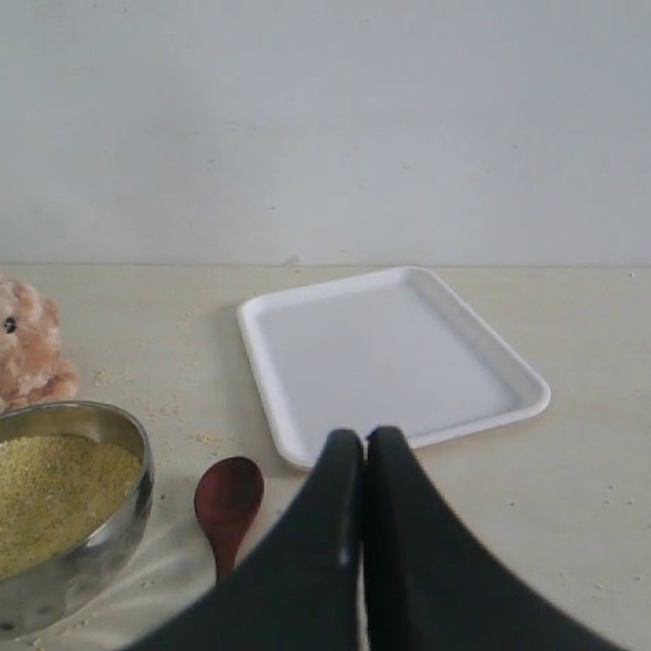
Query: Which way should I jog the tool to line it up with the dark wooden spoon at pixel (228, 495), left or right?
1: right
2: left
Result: 2
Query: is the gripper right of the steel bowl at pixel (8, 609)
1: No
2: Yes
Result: 2
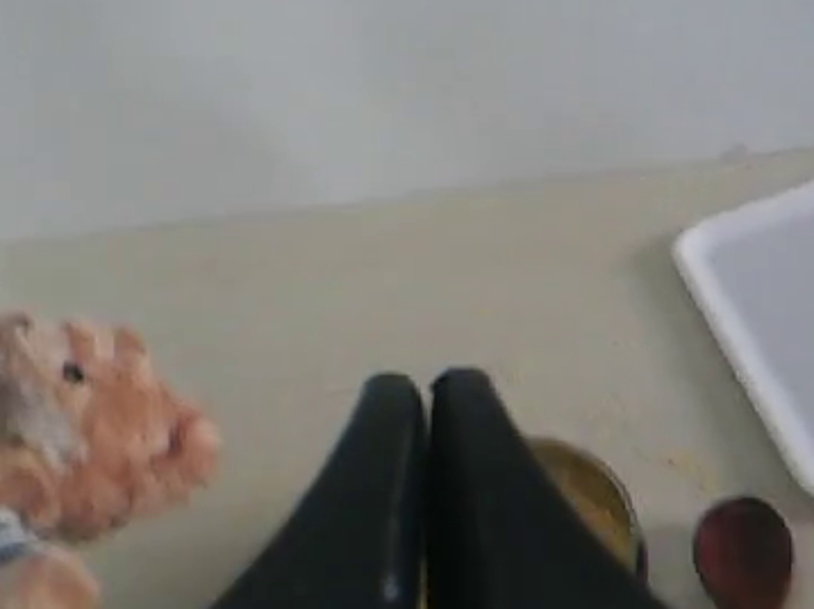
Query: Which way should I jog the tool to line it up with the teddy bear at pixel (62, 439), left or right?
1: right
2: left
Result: 2
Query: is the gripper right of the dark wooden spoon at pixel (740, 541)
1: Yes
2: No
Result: 2
